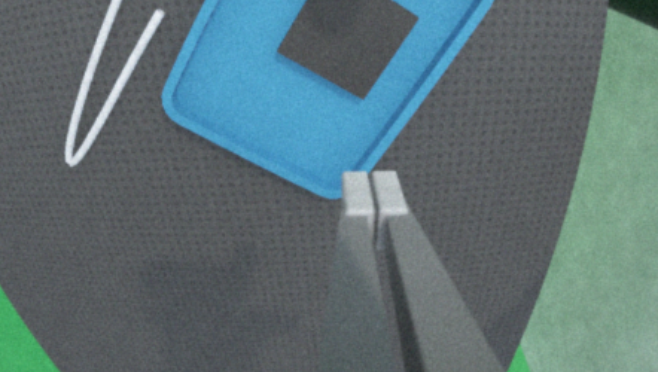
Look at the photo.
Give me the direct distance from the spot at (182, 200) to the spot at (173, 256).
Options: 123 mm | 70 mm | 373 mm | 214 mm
70 mm

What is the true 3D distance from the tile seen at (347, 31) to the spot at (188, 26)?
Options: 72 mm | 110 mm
110 mm

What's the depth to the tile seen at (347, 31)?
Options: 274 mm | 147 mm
274 mm

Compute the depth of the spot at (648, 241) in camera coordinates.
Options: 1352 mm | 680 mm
680 mm

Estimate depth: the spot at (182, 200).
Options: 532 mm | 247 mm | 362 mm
362 mm

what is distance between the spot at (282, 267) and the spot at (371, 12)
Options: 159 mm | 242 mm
242 mm

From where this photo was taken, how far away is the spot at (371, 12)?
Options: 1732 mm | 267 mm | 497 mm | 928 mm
267 mm

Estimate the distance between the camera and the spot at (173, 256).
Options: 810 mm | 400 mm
400 mm

